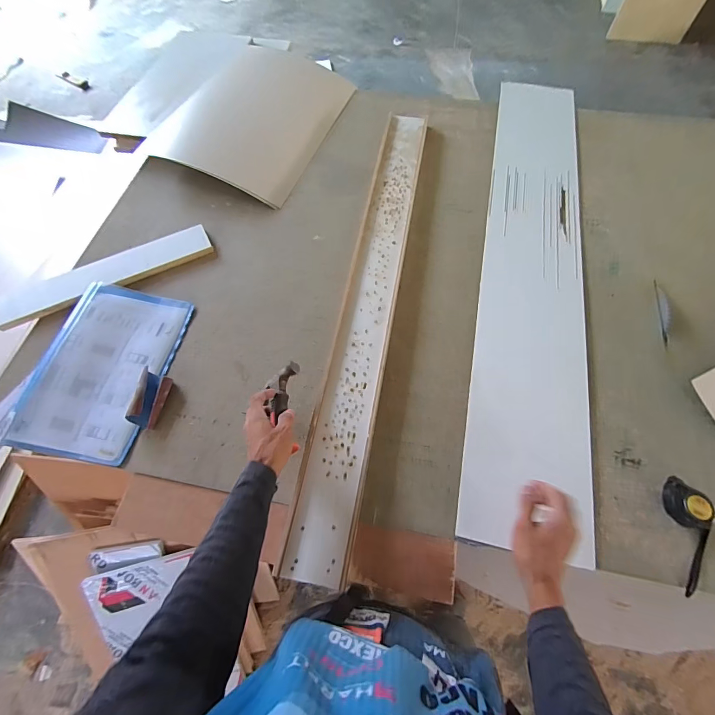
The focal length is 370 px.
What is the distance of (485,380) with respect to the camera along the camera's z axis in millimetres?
704

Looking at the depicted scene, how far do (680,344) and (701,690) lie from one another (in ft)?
3.538

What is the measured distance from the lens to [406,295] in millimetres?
792

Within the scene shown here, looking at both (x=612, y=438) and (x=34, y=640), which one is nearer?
(x=612, y=438)

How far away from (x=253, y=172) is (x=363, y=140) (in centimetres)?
30.4

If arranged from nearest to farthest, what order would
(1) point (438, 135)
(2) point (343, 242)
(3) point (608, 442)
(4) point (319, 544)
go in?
(4) point (319, 544) → (3) point (608, 442) → (2) point (343, 242) → (1) point (438, 135)

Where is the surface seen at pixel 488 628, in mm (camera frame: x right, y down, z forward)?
(405, 839, 1131)

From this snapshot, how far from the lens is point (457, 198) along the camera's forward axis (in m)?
0.917

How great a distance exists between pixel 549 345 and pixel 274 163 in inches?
31.67

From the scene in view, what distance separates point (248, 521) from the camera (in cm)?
45.9

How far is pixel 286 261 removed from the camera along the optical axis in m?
0.841

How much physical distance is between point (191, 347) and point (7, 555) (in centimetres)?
124.4

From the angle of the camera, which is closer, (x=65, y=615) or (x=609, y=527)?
(x=609, y=527)

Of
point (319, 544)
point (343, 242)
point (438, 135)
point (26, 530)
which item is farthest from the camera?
point (26, 530)

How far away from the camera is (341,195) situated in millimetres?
923

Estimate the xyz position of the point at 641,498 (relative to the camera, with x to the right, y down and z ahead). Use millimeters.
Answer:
(468, 232, 603)

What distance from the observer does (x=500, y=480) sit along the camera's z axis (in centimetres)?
63.1

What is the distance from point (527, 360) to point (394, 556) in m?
0.432

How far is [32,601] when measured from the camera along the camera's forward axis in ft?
3.922

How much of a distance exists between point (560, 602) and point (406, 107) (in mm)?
1183

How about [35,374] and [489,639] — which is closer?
[35,374]

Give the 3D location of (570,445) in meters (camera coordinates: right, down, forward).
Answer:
(0.369, 0.151, 0.632)

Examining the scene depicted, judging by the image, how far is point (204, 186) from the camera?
91.8 centimetres
